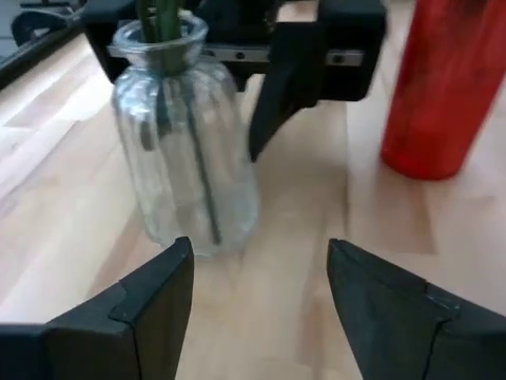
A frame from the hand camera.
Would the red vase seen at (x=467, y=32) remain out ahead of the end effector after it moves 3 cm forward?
Yes

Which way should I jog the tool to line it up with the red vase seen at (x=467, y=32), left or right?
Right.

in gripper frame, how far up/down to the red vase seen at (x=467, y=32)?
Up: 7.2 cm.

